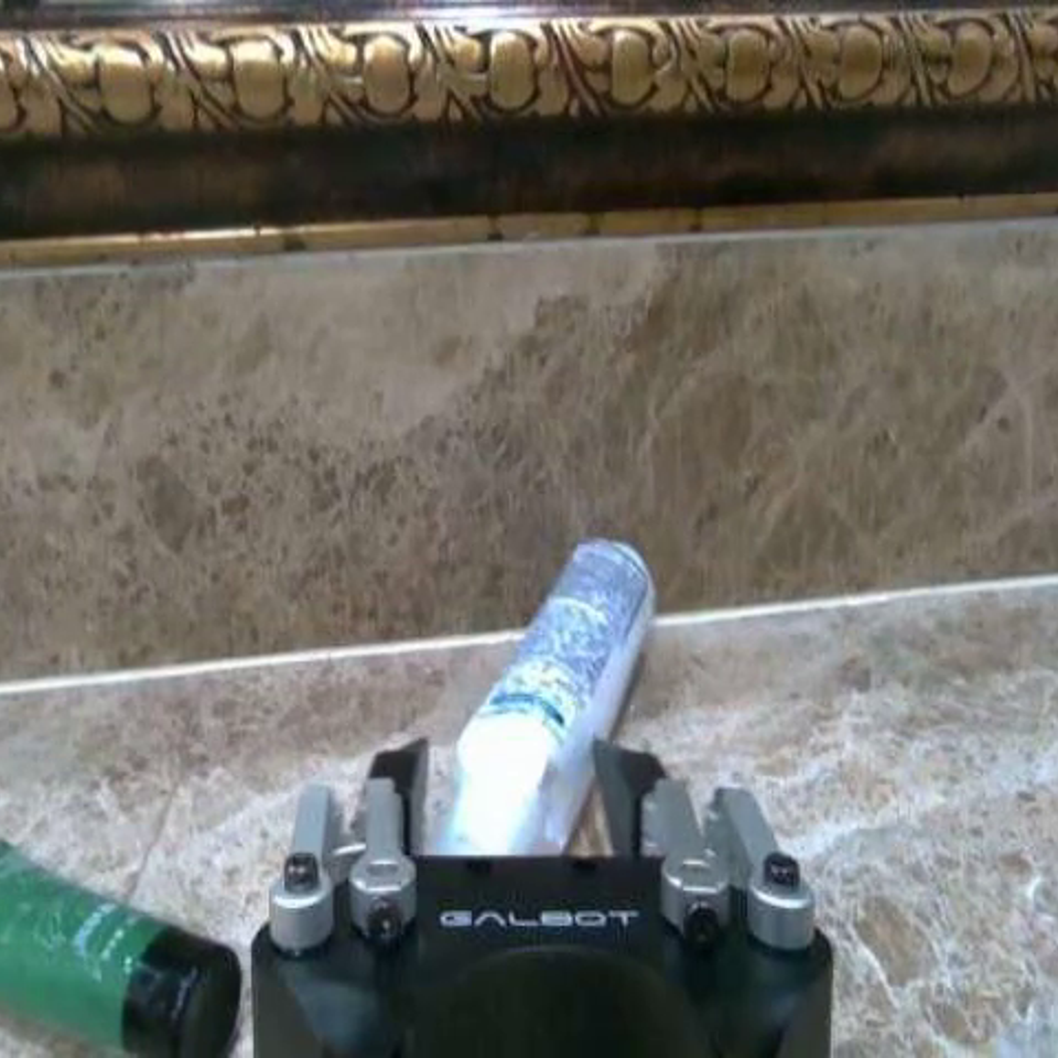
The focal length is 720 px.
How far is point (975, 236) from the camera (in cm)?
27.2
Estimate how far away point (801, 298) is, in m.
0.272
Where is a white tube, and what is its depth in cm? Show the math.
Pixel: (543, 686)
Edges: (496, 683), (613, 729)
Span in the image = √((613 - 496)² + (729 - 683)²) = 126 px
Actual span ≈ 4.2 cm
Depth = focal length × actual span / span in the image = 720 × 4.2 / 126 = 24.0 cm
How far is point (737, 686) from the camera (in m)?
0.278
